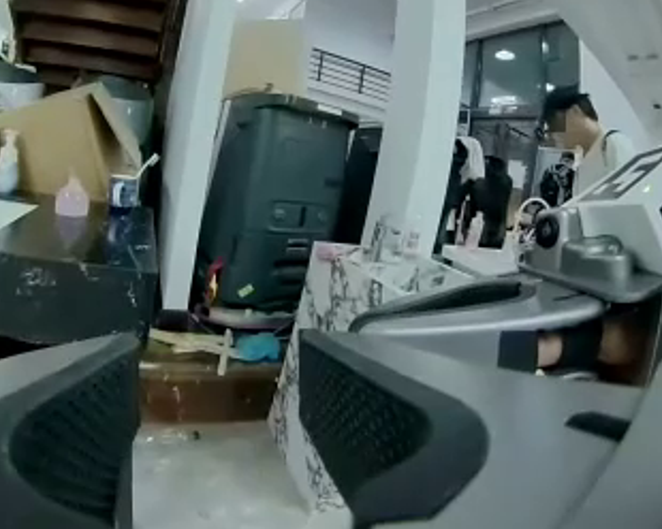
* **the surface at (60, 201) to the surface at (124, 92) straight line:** 135.9 centimetres
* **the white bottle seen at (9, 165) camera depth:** 52.7 centimetres
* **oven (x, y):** Oven not visible
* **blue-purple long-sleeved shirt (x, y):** Not found
